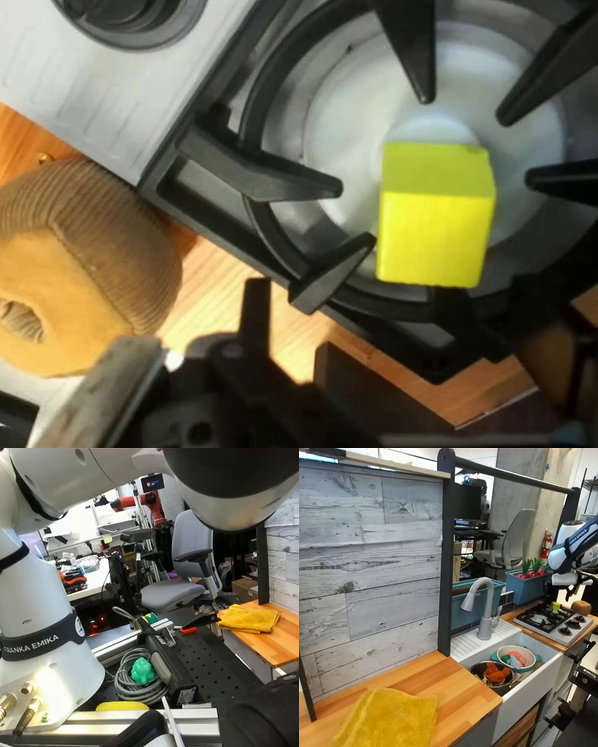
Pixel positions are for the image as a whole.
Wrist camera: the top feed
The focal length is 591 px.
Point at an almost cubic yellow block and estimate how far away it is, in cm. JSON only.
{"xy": [436, 216], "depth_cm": 14.8}
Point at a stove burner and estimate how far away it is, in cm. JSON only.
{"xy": [470, 72], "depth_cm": 15.3}
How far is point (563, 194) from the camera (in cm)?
15.6
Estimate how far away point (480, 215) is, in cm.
14.6
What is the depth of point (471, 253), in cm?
15.2
